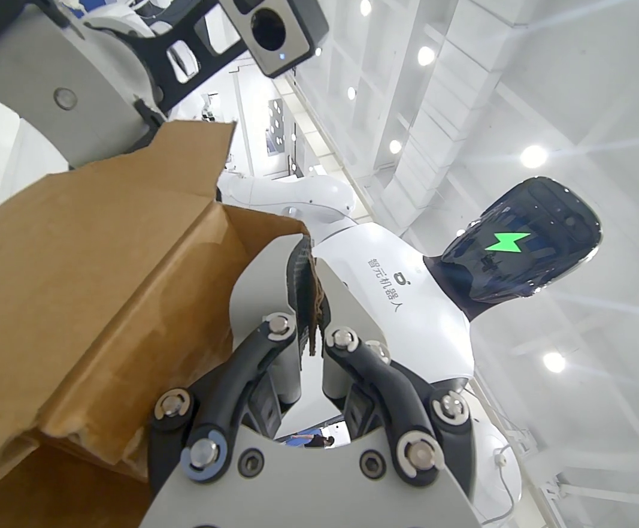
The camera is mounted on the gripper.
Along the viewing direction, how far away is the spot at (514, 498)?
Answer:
0.30 m or so.
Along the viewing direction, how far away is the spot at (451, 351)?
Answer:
0.38 m or so.
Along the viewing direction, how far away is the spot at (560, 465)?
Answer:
4.22 m or so.
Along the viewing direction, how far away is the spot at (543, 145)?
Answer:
3.81 m or so.
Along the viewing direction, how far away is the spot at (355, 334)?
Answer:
0.09 m or so.
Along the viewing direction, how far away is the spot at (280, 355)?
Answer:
0.08 m or so.
